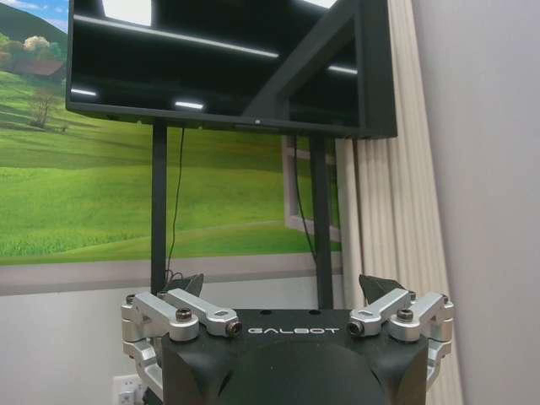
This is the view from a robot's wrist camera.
[INFO] range delta the spot at (440, 46) minus the spot at (164, 112): 346 mm
[INFO] the spot at (62, 22) z distance from camera: 1049 mm
[INFO] the spot at (502, 304) depth from viewpoint: 1002 mm
